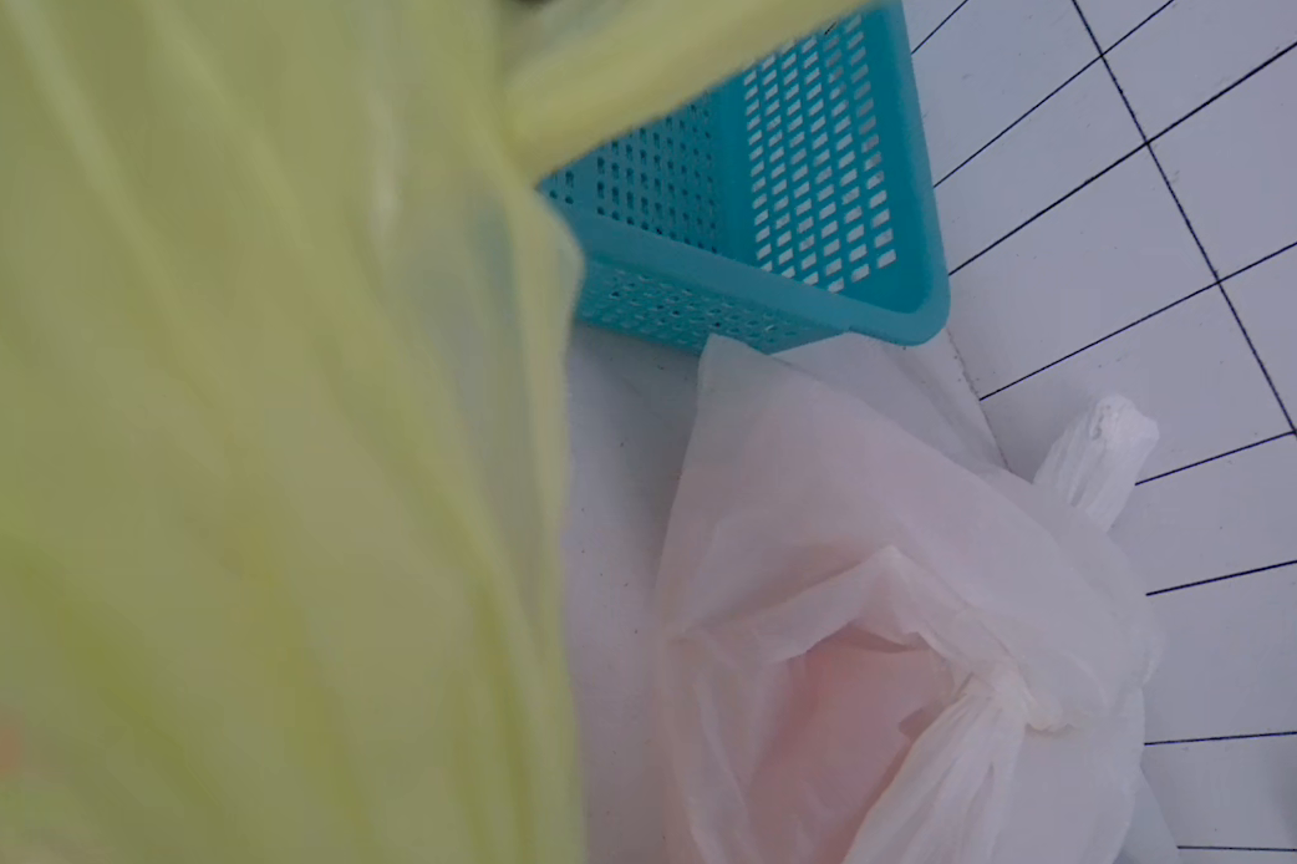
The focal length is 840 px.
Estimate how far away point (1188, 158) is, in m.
0.429
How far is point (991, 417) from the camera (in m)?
0.543
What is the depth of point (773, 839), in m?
0.291
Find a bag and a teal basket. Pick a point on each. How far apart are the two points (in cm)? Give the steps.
Bag: pixel (901, 615), depth: about 31.9 cm
Teal basket: pixel (752, 216), depth: about 46.9 cm
Difference across the image: about 18.7 cm
Depth difference = 46.9 - 31.9 = 15.0 cm
Total distance = sqrt(difference across the image^2 + depth difference^2) = sqrt(18.7^2 + 15.0^2) = 24.0 cm
